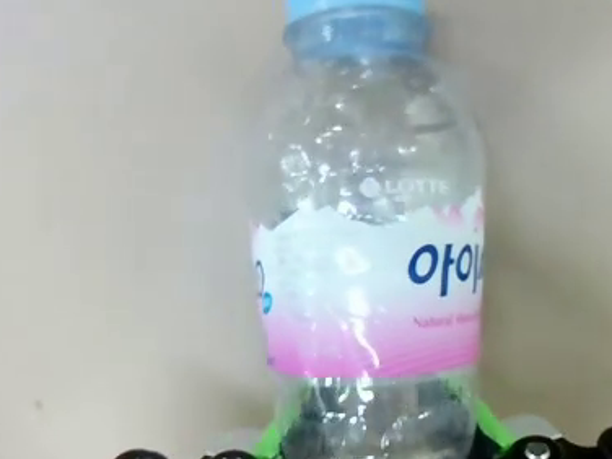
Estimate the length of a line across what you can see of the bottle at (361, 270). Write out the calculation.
Physical span: about 4.6 cm
Edge pixels: (256, 270), (482, 270)
Span in pixels = 482 - 256 = 226 px
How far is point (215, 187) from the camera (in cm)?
16.6
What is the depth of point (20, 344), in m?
0.170
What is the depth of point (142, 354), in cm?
16.8
